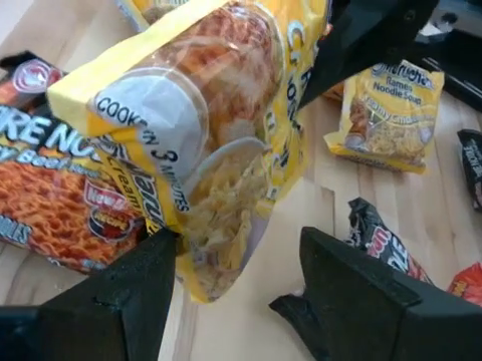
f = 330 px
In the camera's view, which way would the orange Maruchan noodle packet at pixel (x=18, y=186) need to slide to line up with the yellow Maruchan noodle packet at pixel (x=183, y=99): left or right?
right
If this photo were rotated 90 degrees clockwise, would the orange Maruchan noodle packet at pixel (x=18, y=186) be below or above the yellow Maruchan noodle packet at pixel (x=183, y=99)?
above
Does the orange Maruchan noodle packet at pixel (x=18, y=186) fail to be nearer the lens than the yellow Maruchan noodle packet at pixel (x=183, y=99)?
yes
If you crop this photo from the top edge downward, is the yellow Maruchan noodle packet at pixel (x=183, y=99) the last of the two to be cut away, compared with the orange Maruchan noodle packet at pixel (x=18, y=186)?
no
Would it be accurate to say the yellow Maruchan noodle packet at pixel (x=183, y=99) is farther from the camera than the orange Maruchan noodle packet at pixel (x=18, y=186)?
no
